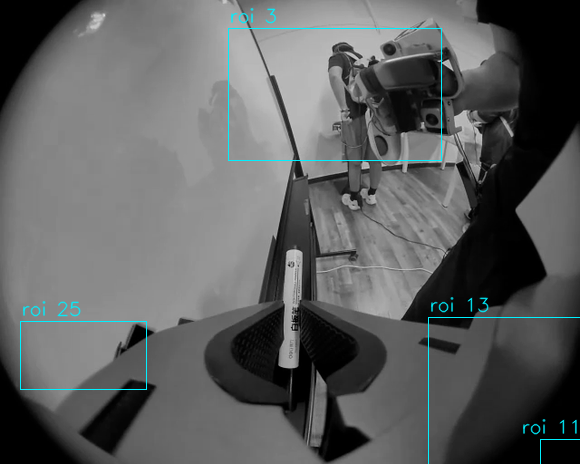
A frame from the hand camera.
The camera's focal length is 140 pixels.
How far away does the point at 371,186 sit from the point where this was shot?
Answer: 1351mm
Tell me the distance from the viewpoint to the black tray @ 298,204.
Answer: 273mm
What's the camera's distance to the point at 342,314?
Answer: 82mm
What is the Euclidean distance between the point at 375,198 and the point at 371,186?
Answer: 164mm
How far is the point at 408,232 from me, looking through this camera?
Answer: 1032mm
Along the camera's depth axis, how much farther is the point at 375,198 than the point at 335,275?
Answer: 393mm
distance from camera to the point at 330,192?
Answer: 1855mm
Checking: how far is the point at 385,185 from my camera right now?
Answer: 1602mm
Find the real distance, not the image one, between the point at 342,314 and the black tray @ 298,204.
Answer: 223mm
